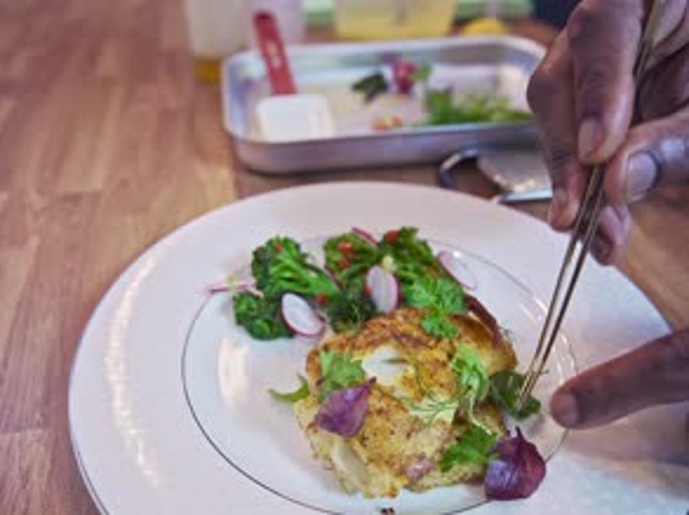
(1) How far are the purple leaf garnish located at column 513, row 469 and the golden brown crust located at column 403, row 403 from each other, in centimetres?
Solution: about 5 centimetres
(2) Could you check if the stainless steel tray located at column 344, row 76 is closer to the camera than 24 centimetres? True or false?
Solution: false
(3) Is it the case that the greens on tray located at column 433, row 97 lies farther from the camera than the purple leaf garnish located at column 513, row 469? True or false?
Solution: true
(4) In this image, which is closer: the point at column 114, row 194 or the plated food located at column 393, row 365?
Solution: the plated food located at column 393, row 365
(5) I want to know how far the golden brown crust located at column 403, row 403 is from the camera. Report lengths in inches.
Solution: about 12 inches
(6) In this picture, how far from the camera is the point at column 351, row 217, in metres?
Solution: about 0.43 metres
